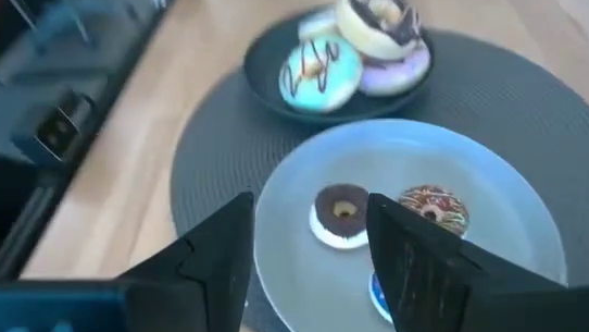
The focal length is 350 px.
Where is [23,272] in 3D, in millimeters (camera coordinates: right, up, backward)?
(-217, -85, -275)

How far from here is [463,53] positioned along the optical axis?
1.239ft

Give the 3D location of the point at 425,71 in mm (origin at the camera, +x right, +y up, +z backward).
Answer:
(121, 88, -330)

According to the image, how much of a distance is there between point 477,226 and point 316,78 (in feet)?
0.56

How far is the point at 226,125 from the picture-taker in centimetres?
35.3

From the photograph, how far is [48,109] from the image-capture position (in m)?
0.32

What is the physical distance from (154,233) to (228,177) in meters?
0.07

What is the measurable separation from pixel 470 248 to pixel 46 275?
1.021 feet

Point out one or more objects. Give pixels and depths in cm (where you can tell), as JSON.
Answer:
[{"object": "chocolate-iced ring", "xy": [342, 213]}, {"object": "grey plate", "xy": [488, 234], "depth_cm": 24.4}]

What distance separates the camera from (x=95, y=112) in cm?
38.7

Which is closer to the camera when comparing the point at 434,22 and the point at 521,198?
the point at 521,198

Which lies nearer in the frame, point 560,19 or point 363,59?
point 363,59

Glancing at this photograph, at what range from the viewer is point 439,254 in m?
0.07

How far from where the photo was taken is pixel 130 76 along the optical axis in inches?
17.19

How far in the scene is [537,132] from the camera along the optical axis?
11.79 inches

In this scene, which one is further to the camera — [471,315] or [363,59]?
[363,59]

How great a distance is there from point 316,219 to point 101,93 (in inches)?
12.77

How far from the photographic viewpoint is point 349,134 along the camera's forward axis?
11.93 inches
